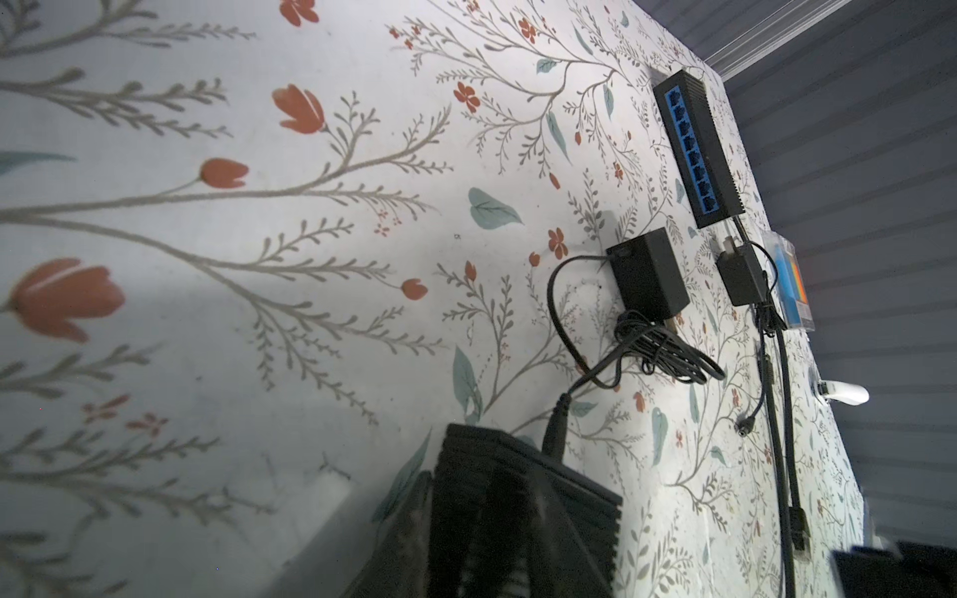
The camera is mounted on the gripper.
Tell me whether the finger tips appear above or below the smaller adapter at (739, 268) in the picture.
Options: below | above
below
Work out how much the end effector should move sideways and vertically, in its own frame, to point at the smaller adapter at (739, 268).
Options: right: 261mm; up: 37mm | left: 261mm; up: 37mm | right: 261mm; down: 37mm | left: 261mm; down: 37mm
right: 261mm; down: 37mm
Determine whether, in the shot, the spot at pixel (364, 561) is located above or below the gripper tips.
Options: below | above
below
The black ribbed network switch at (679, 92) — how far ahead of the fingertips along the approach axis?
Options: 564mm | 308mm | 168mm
308mm
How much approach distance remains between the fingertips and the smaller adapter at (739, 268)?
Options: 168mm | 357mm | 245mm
245mm
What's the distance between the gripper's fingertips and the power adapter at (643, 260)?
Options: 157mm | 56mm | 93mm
157mm
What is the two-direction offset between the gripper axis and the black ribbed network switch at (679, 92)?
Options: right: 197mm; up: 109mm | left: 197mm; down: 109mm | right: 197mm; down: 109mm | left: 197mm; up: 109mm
right: 197mm; up: 109mm
